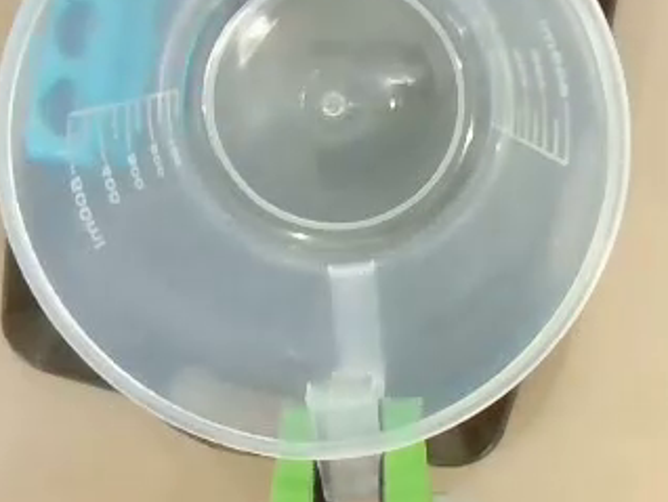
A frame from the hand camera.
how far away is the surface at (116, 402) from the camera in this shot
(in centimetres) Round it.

45

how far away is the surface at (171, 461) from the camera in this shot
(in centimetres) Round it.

45

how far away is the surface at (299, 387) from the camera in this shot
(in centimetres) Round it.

14

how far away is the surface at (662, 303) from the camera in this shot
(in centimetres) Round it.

41

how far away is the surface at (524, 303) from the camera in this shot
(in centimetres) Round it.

13

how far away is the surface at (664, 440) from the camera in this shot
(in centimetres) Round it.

43

